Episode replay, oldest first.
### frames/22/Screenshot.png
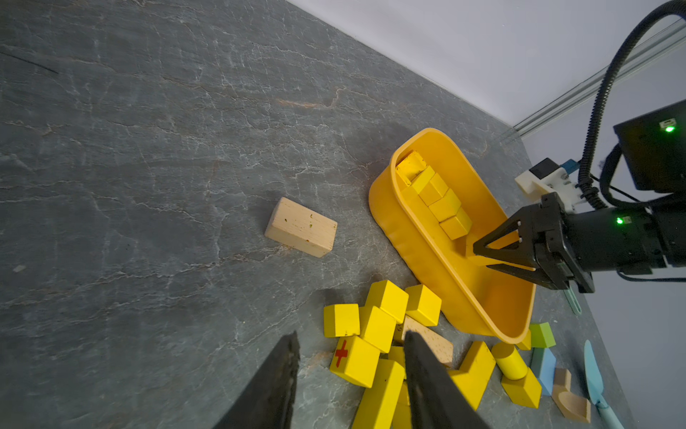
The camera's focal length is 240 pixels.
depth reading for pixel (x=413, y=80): 49.4 cm.
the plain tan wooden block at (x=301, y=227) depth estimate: 21.9 cm.
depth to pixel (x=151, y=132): 21.1 cm.
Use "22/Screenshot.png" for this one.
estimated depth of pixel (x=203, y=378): 17.2 cm.
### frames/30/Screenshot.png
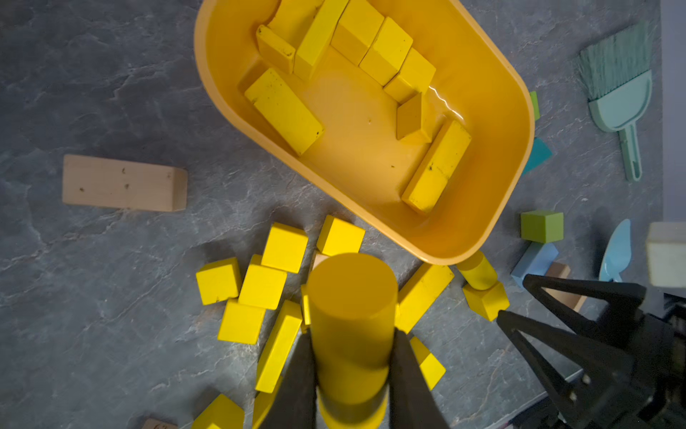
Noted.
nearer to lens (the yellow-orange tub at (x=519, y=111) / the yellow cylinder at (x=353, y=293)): The yellow cylinder.
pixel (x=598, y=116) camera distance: 31.5 cm.
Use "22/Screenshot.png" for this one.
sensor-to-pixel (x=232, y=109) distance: 25.8 cm.
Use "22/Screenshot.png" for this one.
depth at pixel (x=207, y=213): 21.1 cm.
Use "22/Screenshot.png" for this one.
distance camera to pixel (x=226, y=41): 28.6 cm.
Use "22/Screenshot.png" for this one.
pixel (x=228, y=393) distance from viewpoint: 17.6 cm.
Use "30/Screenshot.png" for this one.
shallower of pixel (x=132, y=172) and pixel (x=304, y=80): Pixel (x=132, y=172).
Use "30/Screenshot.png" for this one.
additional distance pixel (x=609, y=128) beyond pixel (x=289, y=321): 12.7 cm.
